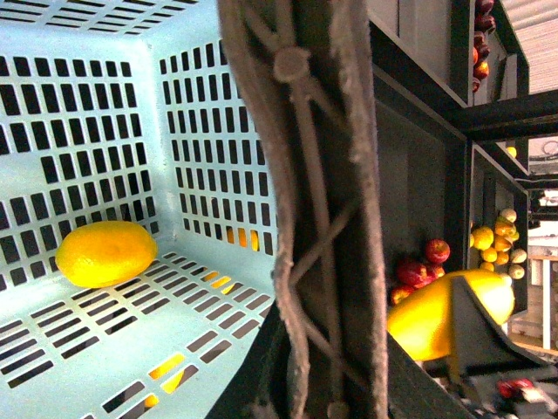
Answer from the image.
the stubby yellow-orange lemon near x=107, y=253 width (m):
0.053
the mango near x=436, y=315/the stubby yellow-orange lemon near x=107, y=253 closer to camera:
mango
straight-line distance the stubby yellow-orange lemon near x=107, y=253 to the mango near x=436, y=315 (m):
0.244
